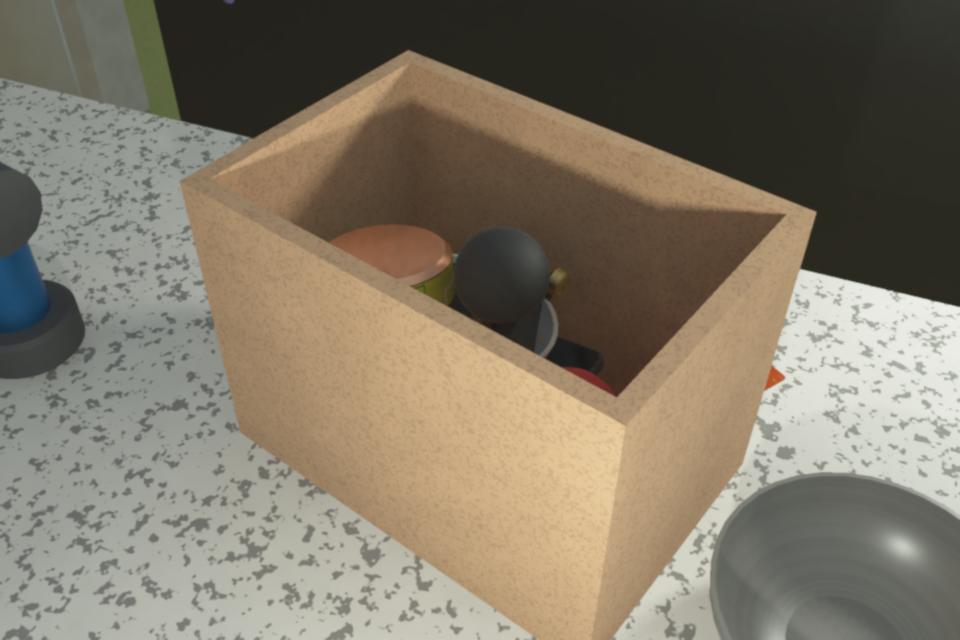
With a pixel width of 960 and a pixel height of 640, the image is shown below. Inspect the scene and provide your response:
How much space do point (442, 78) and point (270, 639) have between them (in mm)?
374

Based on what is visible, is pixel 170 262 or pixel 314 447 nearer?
pixel 314 447

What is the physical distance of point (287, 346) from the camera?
1.963ft

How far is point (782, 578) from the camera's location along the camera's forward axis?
2.042 ft

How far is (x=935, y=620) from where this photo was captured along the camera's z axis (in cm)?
59.9

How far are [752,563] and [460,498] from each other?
193mm

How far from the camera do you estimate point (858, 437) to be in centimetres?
72.0

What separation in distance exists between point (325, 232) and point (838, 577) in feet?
1.322

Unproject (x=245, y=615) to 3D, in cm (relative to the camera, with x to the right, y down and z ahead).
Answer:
(-14.4, 18.2, 61.2)

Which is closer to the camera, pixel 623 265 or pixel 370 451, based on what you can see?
pixel 370 451

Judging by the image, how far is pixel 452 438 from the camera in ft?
1.756

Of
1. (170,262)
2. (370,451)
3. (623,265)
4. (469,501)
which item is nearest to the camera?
(469,501)

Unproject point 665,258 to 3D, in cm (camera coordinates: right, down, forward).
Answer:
(11.7, -3.9, 62.5)

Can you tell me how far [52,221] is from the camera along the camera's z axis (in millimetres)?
903

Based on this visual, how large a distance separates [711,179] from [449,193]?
0.709 feet

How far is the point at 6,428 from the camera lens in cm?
72.1

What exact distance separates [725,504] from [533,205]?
24.2 centimetres

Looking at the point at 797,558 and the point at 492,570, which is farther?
the point at 797,558

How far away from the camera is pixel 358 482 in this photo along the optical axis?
0.640 m

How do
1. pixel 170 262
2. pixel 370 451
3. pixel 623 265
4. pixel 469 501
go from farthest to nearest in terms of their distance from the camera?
pixel 170 262
pixel 623 265
pixel 370 451
pixel 469 501

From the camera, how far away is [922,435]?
2.367 feet

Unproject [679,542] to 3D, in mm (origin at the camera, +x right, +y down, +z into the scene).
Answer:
(129, 144, 641)

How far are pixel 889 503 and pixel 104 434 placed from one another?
53.7 centimetres
